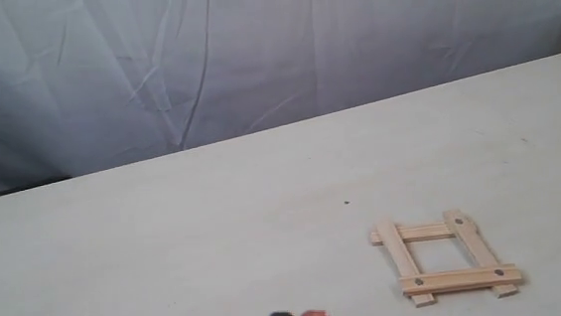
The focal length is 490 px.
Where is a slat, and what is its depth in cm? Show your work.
Location: (472, 278)
Edge pixels: (402, 287), (519, 272)
Size in pixels = sqrt((519 - 402)^2 + (287 - 272)^2) = 118 px
Real size: about 11.0 cm
Distance = focal length * real size / size in pixels = 490 * 11.0 / 118 = 45.7 cm
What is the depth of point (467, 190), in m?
0.57
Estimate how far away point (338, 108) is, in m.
0.89
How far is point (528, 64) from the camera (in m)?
0.82
